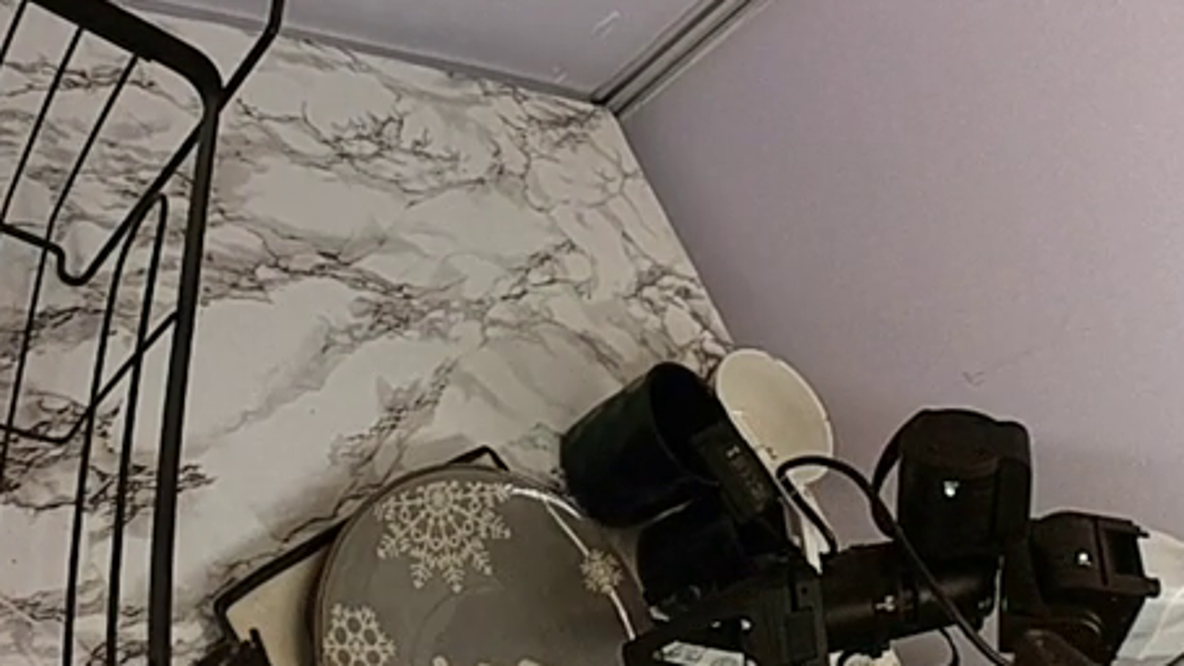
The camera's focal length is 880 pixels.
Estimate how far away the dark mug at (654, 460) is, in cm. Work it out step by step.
Actual size ≈ 7.9 cm
Edge pixels: (612, 400), (683, 502)
Apparent size = √((683 - 612)² + (502 - 400)²) = 124 px
Depth = focal length · actual size / apparent size = 880 · 7.9 / 124 = 56.1 cm
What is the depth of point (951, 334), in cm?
76.7
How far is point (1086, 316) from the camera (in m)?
0.695
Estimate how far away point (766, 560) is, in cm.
46.3
